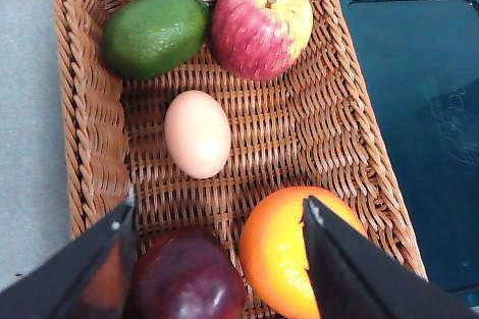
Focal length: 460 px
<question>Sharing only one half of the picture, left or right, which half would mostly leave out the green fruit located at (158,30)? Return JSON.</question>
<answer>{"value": "right"}</answer>
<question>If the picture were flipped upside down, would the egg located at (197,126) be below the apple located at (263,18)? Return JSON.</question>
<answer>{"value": "no"}</answer>
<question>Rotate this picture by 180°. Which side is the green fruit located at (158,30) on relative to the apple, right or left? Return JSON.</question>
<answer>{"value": "right"}</answer>
